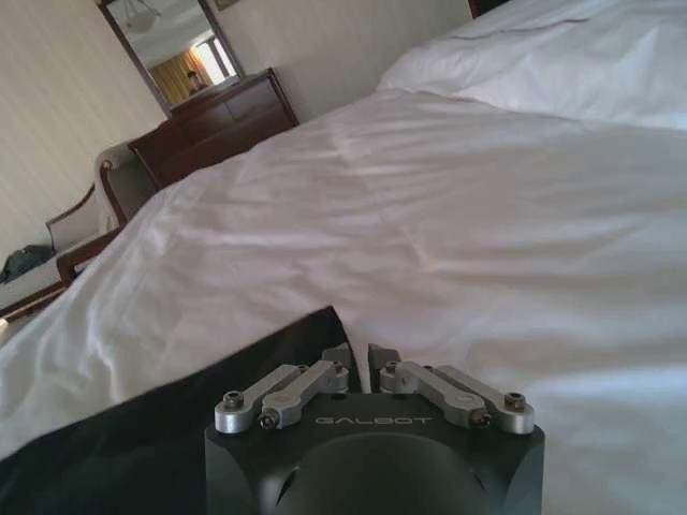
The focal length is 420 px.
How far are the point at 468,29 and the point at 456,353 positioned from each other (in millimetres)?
1066

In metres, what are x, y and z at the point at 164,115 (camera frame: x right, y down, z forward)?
(-1.378, -1.155, 3.312)

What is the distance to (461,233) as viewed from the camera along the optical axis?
0.395 metres

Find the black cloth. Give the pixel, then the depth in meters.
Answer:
[160, 429], 0.310 meters

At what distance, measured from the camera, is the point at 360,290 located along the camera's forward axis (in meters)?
0.399

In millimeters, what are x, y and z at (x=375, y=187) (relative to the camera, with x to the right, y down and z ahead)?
(53, -108, 614)

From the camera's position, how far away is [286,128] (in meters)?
3.033

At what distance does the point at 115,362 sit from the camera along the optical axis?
48.7 centimetres

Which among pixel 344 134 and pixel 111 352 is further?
pixel 344 134

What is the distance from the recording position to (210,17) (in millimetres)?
3062

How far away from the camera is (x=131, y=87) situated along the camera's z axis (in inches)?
127.13

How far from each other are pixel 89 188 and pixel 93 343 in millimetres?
3492

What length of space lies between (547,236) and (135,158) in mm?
3242

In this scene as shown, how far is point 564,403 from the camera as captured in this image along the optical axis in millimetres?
215

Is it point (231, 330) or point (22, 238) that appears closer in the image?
point (231, 330)

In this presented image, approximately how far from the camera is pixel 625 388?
204 millimetres

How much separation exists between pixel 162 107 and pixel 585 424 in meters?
3.644

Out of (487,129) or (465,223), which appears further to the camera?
(487,129)
